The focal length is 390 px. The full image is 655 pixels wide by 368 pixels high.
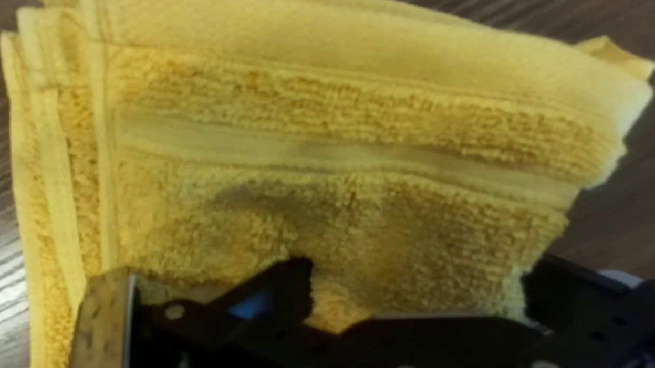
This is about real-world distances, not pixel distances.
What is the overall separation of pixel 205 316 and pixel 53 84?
0.253ft

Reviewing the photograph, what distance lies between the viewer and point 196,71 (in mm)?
104

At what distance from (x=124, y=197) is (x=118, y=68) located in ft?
0.120

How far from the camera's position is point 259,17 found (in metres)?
0.103

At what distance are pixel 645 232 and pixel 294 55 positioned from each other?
0.452 ft

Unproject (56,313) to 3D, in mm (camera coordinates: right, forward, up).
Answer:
(-85, 121, -41)

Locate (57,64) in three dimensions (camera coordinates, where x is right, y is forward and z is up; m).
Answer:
(-0.074, 0.106, 0.033)

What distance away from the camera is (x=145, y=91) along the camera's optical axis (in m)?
0.105

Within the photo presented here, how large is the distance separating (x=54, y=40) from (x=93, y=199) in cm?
4.5

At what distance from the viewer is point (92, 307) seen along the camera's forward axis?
9.2 cm

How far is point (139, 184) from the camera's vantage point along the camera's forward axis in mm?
113

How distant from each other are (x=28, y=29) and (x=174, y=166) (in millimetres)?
52

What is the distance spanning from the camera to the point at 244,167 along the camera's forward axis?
0.113 m

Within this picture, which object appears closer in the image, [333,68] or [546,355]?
[546,355]

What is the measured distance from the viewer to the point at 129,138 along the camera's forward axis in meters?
0.110

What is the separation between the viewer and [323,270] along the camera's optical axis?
0.125 m

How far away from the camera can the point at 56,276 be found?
119 mm

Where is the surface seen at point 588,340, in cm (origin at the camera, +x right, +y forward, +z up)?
(5.3, 7.8, -3.2)

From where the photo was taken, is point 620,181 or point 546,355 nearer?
point 546,355
